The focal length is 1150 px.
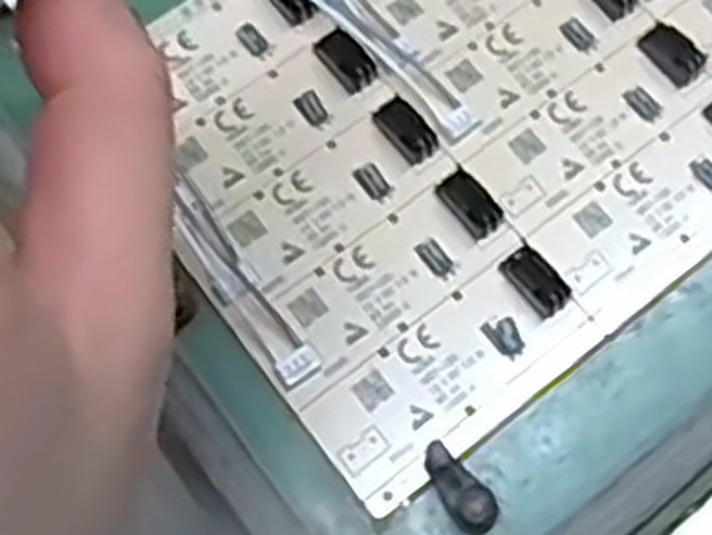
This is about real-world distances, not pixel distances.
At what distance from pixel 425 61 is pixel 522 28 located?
0.03 meters

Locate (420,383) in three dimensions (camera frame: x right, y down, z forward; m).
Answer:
(0.015, 0.026, 0.260)

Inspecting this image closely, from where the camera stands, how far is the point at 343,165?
277 millimetres

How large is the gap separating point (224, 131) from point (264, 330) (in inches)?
2.05

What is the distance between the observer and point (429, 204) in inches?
10.73

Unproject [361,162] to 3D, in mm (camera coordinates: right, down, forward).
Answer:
(2, -25, 277)

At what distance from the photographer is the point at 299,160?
0.28m

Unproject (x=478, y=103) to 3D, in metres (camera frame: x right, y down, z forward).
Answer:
(0.030, -0.040, 0.280)

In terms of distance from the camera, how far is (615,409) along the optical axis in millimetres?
256

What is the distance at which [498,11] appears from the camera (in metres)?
0.29

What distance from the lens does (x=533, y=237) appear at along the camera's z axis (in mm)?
268

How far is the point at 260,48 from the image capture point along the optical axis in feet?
0.94

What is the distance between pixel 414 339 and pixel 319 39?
0.08m

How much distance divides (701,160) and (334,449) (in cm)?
11.1

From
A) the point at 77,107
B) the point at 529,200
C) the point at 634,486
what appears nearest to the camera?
the point at 77,107

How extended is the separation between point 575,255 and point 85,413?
0.493ft

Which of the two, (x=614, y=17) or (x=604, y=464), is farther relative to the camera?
(x=614, y=17)

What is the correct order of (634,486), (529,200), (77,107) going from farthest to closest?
(529,200) → (634,486) → (77,107)

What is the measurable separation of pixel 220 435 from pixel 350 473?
1.15 inches

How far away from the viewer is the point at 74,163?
15.3cm

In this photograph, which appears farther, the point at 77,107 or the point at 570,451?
the point at 570,451

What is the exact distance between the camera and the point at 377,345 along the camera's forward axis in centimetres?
26.3

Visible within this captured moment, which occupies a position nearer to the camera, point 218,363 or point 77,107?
point 77,107
